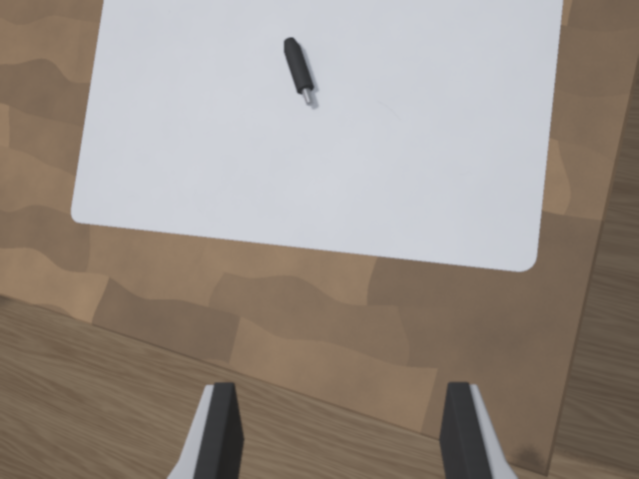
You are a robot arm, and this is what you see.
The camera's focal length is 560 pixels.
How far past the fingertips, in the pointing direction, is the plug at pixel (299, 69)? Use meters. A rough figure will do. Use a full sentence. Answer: The forward distance from the fingertips along the tool axis to the plug at pixel (299, 69) is 0.27 meters.
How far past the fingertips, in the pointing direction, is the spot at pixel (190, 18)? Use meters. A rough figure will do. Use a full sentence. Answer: The forward distance from the fingertips along the tool axis to the spot at pixel (190, 18) is 0.34 meters.
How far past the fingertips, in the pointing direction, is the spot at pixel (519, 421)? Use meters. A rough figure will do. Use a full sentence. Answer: The forward distance from the fingertips along the tool axis to the spot at pixel (519, 421) is 0.11 meters.
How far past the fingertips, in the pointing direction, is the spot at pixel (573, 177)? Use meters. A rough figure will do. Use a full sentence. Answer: The forward distance from the fingertips along the tool axis to the spot at pixel (573, 177) is 0.19 meters.
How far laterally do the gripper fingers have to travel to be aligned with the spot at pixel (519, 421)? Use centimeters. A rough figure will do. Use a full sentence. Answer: Lining my fingers up with the spot at pixel (519, 421) takes a sideways move of 10 centimeters to the right.
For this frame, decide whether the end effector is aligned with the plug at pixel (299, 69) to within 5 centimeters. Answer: Yes
